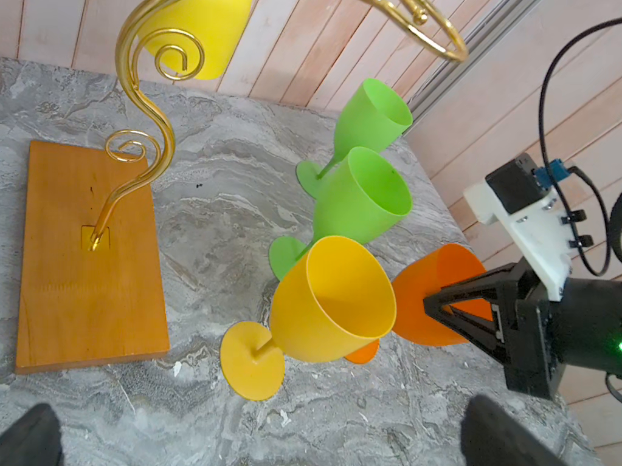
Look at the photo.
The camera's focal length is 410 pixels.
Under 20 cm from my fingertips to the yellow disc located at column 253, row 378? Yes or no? no
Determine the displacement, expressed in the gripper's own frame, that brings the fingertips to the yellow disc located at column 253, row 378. left 0.7 cm, then down 25.1 cm, then forward 21.5 cm
